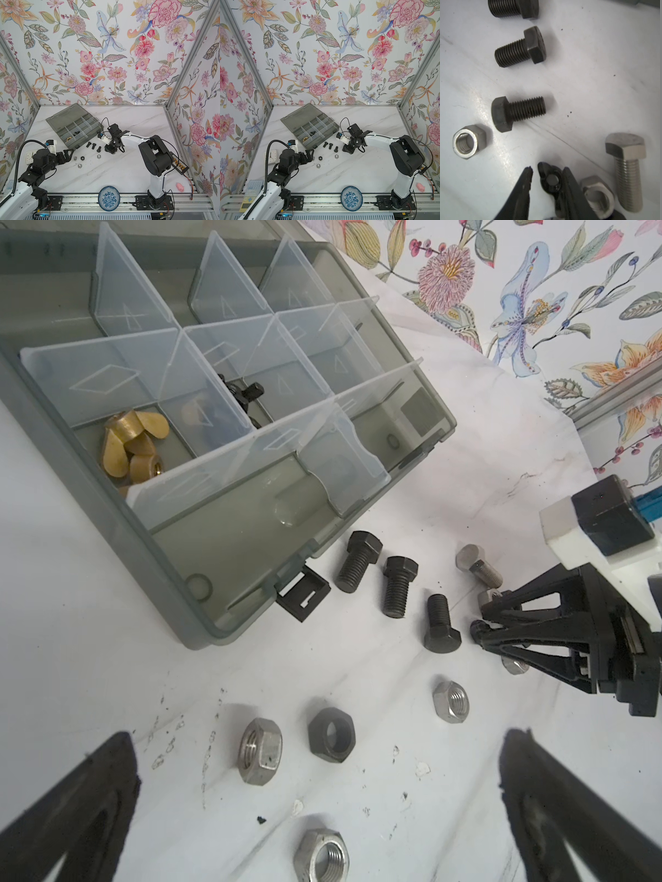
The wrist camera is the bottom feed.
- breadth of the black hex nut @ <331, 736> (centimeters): 3
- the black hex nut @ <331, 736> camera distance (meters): 0.21
